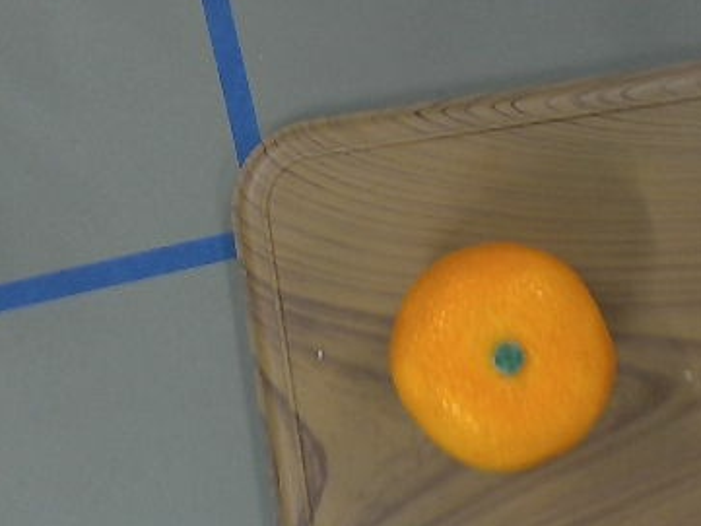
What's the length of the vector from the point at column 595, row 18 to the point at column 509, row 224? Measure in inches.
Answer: About 3.3 inches.
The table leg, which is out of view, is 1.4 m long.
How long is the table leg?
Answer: 1.4 m
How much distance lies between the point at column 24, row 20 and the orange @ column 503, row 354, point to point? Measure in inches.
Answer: About 8.7 inches.
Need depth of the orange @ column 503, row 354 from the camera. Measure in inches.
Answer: About 10.7 inches.
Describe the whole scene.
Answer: A round orange fruit with a green spot on top sits on a wood-patterned tray with a rounded corner. The tray rests on a plain grey surface marked with strips of blue tape.
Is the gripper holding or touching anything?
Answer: No gripper is visible in the photo, and nothing is seen being held or touched.
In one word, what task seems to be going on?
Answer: Unclear
